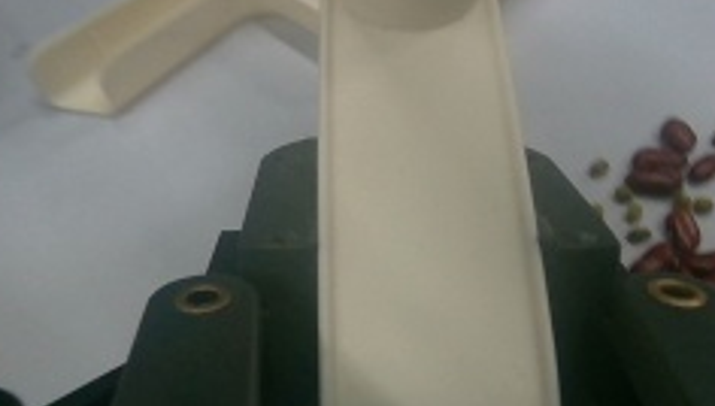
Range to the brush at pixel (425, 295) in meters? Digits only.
0.074
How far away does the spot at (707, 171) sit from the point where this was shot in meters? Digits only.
0.187
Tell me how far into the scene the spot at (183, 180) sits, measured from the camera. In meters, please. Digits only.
0.215
